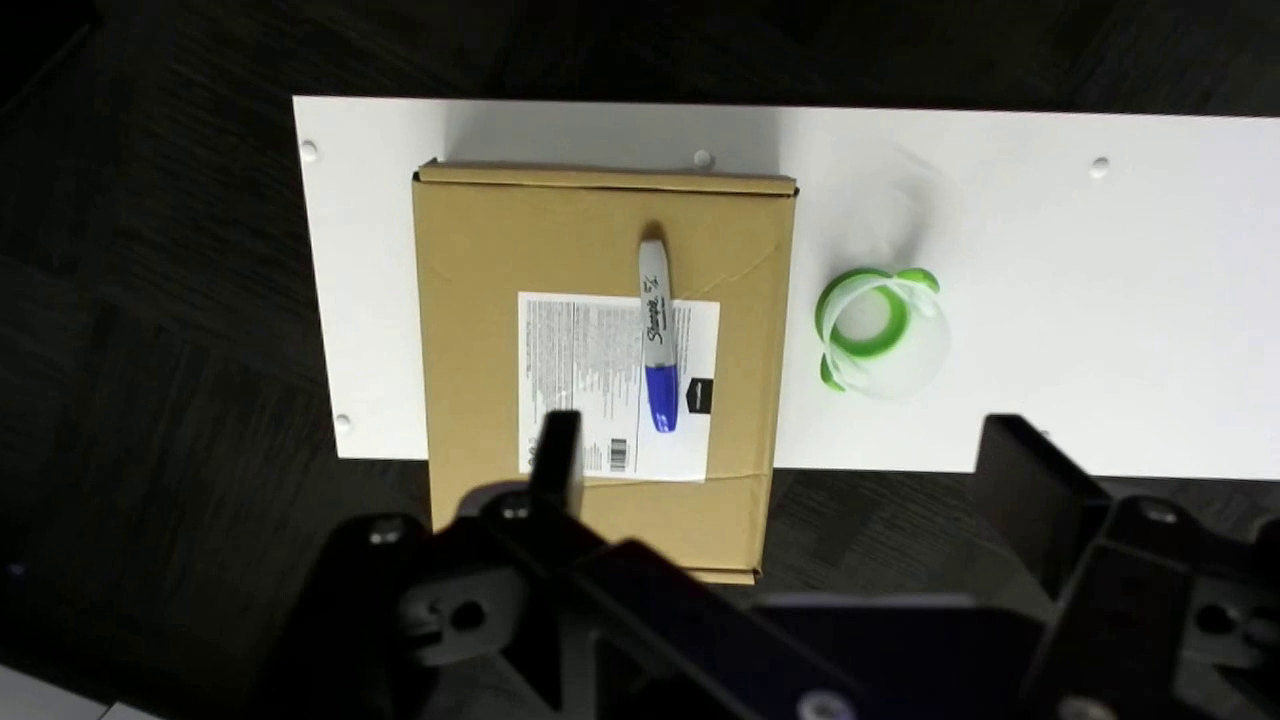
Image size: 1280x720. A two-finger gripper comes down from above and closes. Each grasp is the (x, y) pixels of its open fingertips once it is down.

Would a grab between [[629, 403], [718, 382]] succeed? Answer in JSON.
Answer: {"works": false, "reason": "off_balance"}

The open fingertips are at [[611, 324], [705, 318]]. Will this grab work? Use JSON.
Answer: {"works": true}

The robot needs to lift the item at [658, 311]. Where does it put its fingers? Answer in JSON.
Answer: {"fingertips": [[627, 330], [690, 325]]}

